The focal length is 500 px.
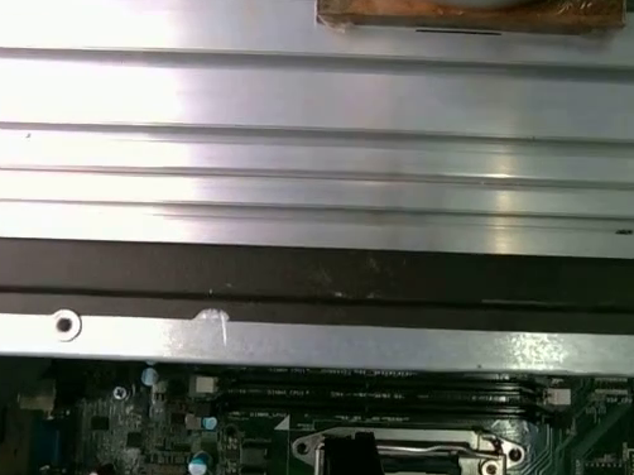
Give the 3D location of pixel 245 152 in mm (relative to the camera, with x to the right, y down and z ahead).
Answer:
(-37, -44, 261)

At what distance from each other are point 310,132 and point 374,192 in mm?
45

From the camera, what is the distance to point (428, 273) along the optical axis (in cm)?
7.6

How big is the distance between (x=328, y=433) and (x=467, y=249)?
0.378 ft

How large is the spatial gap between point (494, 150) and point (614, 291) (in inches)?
7.77

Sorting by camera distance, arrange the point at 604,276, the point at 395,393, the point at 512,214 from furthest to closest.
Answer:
the point at 512,214 → the point at 395,393 → the point at 604,276

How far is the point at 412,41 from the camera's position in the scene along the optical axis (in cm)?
26.4

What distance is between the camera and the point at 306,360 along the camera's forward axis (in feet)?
0.250

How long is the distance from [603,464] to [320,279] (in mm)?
211

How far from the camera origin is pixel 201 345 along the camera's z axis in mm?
77

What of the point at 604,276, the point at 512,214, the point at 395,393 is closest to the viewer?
the point at 604,276

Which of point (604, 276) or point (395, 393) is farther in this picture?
point (395, 393)

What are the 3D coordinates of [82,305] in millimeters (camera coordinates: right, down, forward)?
(-36, 11, 77)

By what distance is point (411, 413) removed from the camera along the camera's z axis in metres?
0.217

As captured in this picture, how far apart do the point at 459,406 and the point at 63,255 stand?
187mm

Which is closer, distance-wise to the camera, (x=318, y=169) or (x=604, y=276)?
(x=604, y=276)

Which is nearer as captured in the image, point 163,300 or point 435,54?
point 163,300

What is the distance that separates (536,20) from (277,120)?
0.140 m

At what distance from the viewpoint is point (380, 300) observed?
7.6cm

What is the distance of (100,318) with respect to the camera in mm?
77

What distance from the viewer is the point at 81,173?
26.3 centimetres

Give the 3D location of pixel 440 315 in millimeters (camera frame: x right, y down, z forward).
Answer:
(19, 12, 76)

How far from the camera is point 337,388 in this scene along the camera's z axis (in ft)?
0.718
